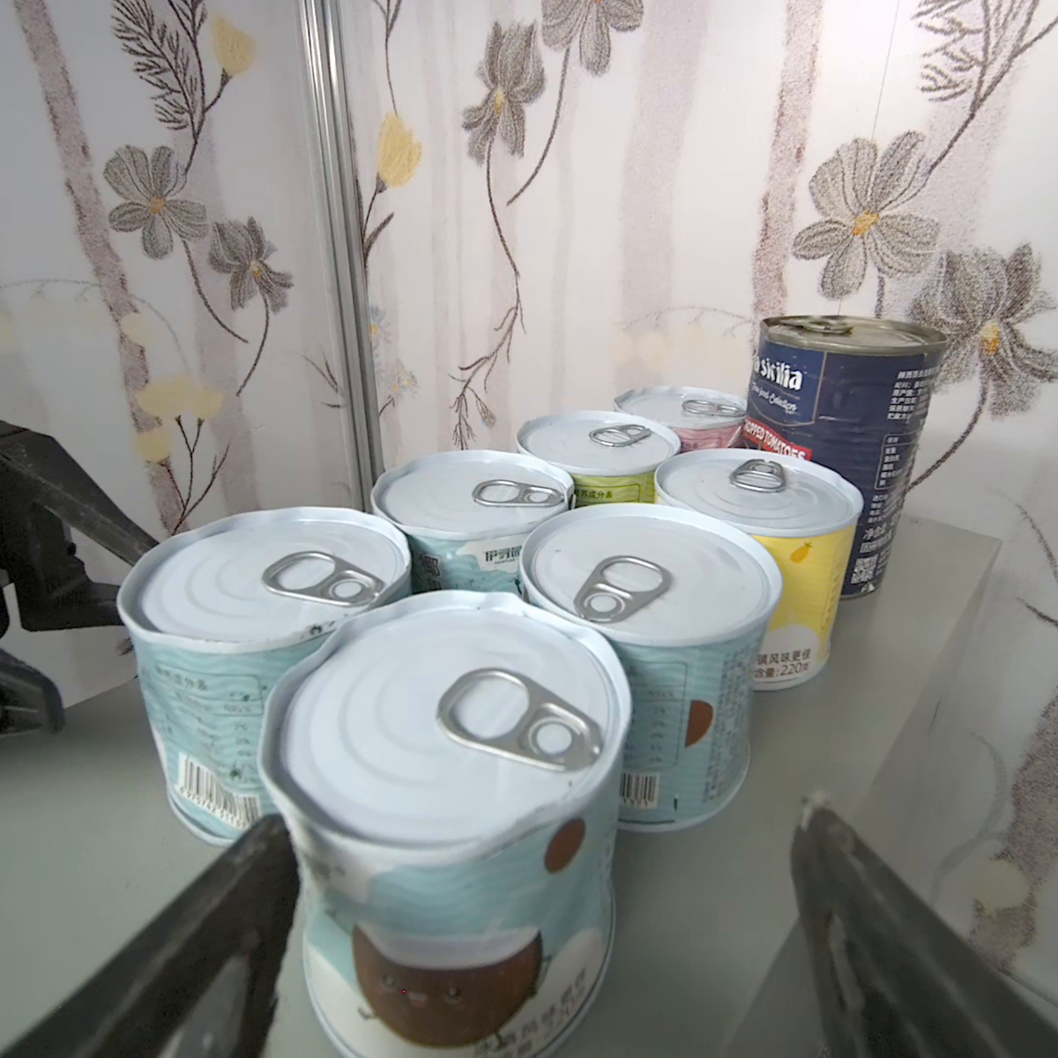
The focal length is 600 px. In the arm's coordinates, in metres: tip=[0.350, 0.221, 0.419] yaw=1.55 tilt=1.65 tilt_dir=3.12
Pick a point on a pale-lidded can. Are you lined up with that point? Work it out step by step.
Pale-lidded can: pixel (234, 597)
Spot straight below the gripper: (536, 883)
Error right in the picture ≈ -0.079 m
Error up in the picture ≈ 0.070 m
Picture right, in the arm's axes = (cos(yaw), sin(yaw)) = (cos(1.55), sin(1.55)) = (0.021, 1.000)
Picture up, in the arm's axes = (-sin(yaw), cos(yaw)) = (-1.000, 0.021)
Move = error right × picture right + error up × picture up = -0.079 × (0.021, 1.000) + 0.070 × (-1.000, 0.021) = (-0.072, -0.078) m
Target = tip + move = (0.350, 0.221) + (-0.072, -0.078) = (0.278, 0.143) m
Length of the move = √((-0.072)² + (-0.078)²) = 0.106 m
Lined up (within 0.02 m)? 0.106 ≥ 0.02, so no
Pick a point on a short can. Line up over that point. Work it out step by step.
Short can: pixel (611, 450)
Spot straight below the gripper: (536, 883)
Error right in the picture ≈ 0.033 m
Error up in the picture ≈ 0.188 m
Picture right, in the arm's axes = (cos(yaw), sin(yaw)) = (cos(1.55), sin(1.55)) = (0.021, 1.000)
Picture up, in the arm's axes = (-sin(yaw), cos(yaw)) = (-1.000, 0.021)
Move = error right × picture right + error up × picture up = 0.033 × (0.021, 1.000) + 0.188 × (-1.000, 0.021) = (-0.187, 0.037) m
Target = tip + move = (0.350, 0.221) + (-0.187, 0.037) = (0.163, 0.258) m
Length of the move = √((-0.187)² + 0.037²) = 0.191 m
Lined up before moving (within 0.02 m)? 0.191 ≥ 0.02, so no
